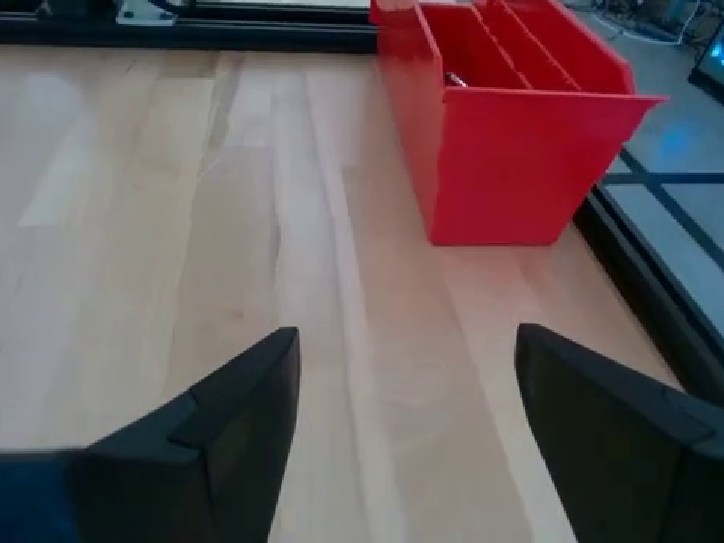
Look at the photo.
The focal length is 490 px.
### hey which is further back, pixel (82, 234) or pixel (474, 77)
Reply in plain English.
Pixel (474, 77).

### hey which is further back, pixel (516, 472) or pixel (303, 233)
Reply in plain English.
Pixel (303, 233).

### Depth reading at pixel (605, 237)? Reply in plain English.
Close to 0.291 m.

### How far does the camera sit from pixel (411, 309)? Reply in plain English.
0.257 m or so.

